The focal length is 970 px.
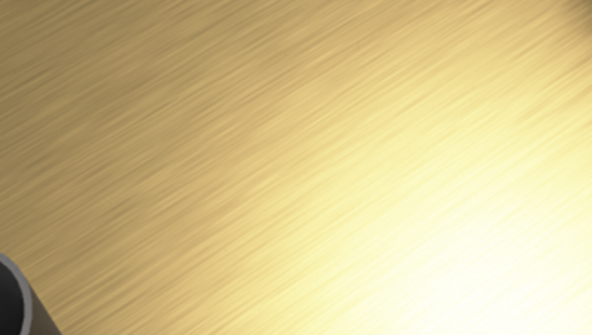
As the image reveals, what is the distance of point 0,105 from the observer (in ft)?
1.752

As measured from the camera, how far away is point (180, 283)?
1.534 feet

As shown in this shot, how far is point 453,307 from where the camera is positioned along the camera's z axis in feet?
1.440

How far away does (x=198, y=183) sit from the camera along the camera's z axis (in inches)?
19.37

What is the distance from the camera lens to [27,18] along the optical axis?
1.839 ft

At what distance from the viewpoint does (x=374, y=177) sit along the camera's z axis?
47.7 cm

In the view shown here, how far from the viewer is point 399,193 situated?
18.53 inches
